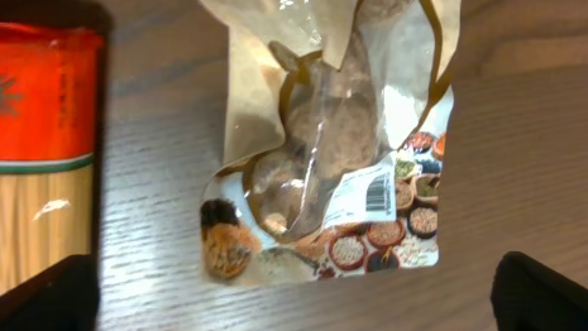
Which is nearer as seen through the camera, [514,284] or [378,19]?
[514,284]

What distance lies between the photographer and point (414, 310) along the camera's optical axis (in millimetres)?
264

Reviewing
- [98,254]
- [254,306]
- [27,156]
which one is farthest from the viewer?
[254,306]

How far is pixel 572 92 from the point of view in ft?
0.754

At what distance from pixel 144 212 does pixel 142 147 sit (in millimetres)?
36

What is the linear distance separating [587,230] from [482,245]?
0.074m

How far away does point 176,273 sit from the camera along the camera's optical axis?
0.231 meters

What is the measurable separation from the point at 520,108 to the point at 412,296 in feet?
0.426

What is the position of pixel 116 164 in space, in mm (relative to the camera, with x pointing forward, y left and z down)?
(206, 88, 0)

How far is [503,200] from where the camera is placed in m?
0.247

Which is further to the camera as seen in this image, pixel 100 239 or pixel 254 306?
pixel 254 306

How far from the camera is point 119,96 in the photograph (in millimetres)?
195

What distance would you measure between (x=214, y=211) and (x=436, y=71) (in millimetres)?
131

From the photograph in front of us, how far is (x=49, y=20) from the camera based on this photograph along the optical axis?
0.588 feet

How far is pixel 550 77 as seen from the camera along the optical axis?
0.225 m

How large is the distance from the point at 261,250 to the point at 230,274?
1.8 cm

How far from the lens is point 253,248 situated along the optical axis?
194 mm

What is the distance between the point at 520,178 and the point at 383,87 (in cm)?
11.5

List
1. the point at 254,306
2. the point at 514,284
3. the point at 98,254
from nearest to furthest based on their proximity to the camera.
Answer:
the point at 514,284 < the point at 98,254 < the point at 254,306

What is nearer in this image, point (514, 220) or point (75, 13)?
point (75, 13)

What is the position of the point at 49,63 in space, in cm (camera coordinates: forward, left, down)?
(15.9, 9.6, -4.0)

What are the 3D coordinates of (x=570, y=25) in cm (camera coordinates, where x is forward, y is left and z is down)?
(21.6, -15.1, -7.6)

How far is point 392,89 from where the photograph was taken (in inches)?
7.71
